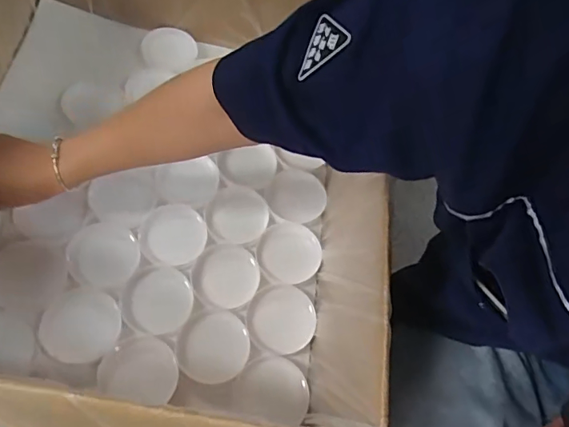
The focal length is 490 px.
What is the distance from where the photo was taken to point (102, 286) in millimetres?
524

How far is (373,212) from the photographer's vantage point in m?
0.410

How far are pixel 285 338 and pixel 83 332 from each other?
0.693ft

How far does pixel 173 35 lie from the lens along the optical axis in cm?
69.7

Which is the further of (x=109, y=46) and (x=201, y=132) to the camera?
(x=109, y=46)

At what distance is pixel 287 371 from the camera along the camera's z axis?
0.514 metres

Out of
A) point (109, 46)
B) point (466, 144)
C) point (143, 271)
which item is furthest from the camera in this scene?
point (109, 46)

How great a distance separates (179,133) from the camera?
0.404 meters

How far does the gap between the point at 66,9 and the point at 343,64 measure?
548 mm

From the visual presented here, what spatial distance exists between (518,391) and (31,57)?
69.8cm

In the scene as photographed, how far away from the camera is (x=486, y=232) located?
12.22 inches

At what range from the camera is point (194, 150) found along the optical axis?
41.8 cm

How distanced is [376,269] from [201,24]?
0.502 metres

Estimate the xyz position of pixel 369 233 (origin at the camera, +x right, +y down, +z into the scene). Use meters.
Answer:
(0.071, 0.017, 0.407)

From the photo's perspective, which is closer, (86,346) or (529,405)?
(529,405)

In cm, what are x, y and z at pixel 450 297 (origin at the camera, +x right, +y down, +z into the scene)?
(14.9, 7.5, 43.7)

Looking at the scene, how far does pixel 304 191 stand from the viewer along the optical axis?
631 mm

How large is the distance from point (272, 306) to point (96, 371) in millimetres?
193

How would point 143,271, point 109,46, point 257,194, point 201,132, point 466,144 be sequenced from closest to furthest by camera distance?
point 466,144 < point 201,132 < point 143,271 < point 257,194 < point 109,46

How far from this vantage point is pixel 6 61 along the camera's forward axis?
618mm

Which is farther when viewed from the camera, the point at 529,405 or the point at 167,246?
the point at 167,246

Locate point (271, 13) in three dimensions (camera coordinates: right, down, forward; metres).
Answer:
(-0.018, -0.284, 0.685)

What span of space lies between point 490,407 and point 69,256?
1.431 feet
